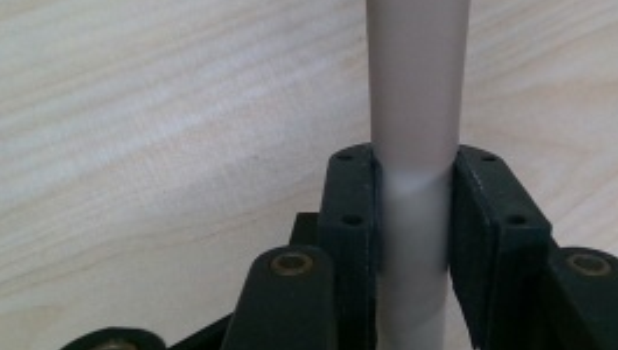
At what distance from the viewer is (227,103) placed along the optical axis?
0.155 metres

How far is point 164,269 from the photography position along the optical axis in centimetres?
14.8

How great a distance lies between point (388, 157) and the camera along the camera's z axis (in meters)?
0.092

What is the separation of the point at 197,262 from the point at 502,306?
0.305 feet

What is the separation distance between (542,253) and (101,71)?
0.446 ft

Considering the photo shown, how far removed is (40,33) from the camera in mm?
164

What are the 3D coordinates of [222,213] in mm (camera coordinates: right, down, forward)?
(-24, 11, 150)

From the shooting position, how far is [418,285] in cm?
9.6

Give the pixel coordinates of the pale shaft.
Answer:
(418, 59)

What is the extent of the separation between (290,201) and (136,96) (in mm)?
55

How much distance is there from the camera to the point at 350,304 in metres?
0.081

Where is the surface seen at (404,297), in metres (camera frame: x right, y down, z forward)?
(0.019, 0.024, 0.097)

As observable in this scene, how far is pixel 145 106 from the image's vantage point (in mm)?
157

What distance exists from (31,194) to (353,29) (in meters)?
0.105

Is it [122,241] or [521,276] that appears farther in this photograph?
[122,241]

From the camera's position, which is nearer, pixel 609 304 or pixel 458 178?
pixel 609 304

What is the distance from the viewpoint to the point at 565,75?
0.147m

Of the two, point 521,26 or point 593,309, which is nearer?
point 593,309
